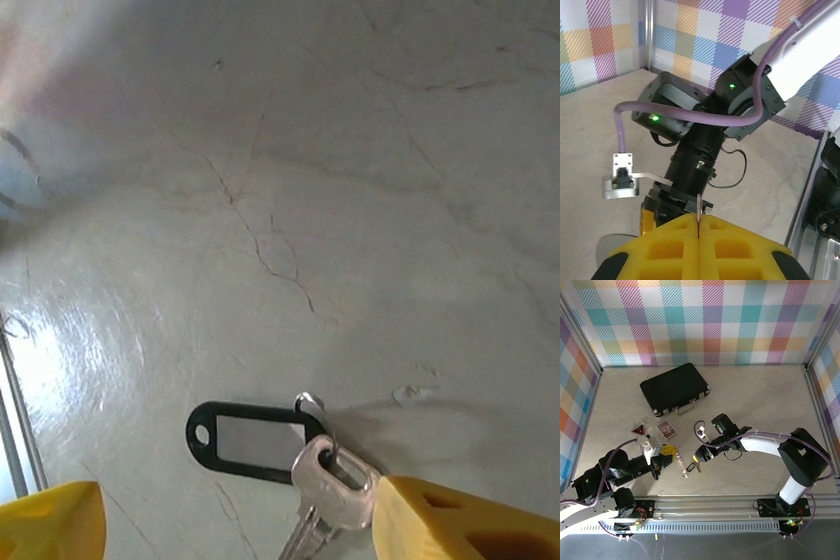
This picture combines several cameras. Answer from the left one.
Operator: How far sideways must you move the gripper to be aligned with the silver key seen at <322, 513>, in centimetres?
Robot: right 2.4 centimetres
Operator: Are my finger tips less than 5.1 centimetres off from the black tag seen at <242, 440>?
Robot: no
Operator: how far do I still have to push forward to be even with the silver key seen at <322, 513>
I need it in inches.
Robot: 1.5 inches
